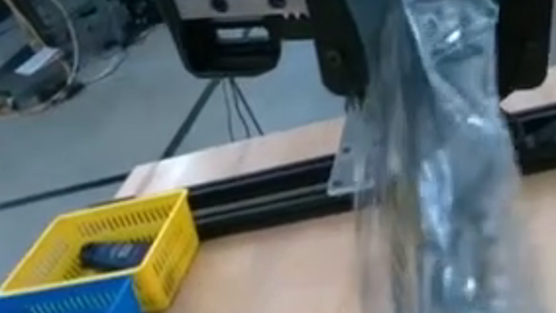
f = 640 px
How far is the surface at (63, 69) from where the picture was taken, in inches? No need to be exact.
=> 190 inches
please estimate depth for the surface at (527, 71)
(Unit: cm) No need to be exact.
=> 18 centimeters
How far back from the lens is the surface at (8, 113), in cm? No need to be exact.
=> 483 centimeters
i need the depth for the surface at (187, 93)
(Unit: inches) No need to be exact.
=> 147 inches
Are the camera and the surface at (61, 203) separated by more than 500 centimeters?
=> No
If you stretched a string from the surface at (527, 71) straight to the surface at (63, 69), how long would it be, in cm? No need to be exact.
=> 493 centimeters
